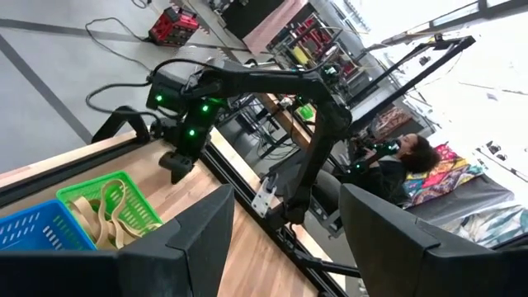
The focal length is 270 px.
Prompt: How far is the blue basket near (41, 228) from my fingertips (inches)? Number only.
Response: 15.4

Prompt: Still short of the green basket near (138, 214) after the jaws advance 4.8 inches straight ahead?
Response: yes

Prompt: To get the green basket near (138, 214) straight ahead of the gripper, up or down in its camera view?
Response: down

Prompt: The gripper must shift which way to line up with the green basket near (138, 214), left or right?
Response: left

